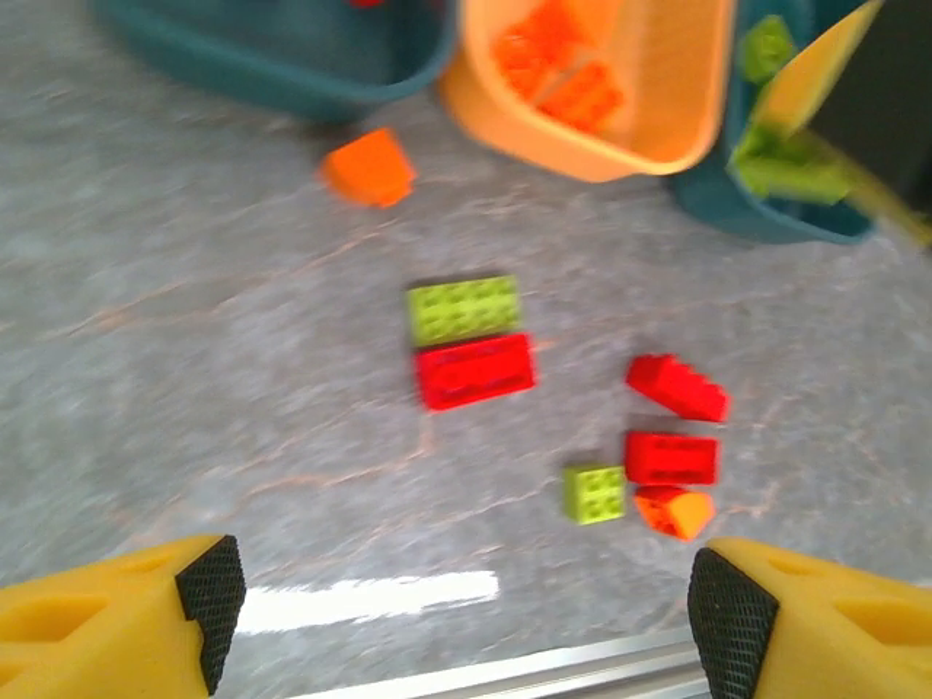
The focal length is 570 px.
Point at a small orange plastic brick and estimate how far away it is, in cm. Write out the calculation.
Pixel: (370, 171)
Opposite edges: (341, 191), (403, 154)
Apparent size = sqrt((403 - 341)**2 + (191 - 154)**2) = 72 px
Physical size ~ 3.7 cm
Distance = focal length * physical size / apparent size = 570 * 3.7 / 72 = 29.3 cm
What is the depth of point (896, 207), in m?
0.144
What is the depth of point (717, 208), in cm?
37.3
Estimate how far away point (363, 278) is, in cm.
30.6
